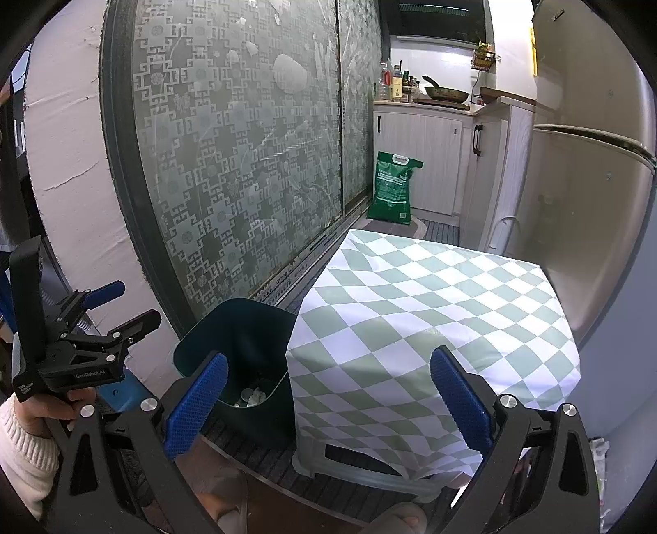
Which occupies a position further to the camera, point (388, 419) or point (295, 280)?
point (295, 280)

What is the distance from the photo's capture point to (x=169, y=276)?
456mm

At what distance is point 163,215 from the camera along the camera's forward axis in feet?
1.355

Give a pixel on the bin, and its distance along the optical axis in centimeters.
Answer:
(238, 370), 59.5 centimeters

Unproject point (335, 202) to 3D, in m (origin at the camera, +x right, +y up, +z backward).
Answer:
(0.035, 0.350, -1.141)

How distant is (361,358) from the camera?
0.212 meters

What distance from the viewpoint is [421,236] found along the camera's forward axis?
1316 mm

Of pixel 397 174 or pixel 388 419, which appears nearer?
pixel 388 419

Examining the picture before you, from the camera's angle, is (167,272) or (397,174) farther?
(397,174)

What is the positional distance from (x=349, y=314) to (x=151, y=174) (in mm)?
436

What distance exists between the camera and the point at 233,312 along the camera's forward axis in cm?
52.9

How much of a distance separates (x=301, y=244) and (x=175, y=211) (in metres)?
0.563

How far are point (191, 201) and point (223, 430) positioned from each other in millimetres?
564

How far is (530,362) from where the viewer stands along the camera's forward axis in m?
0.169

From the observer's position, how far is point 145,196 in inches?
14.15

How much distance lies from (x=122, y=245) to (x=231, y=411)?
32.4 centimetres

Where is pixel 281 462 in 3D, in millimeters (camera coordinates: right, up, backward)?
(-108, -433, -468)

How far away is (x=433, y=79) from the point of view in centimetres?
128.1

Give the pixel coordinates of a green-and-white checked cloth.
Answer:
(431,329)
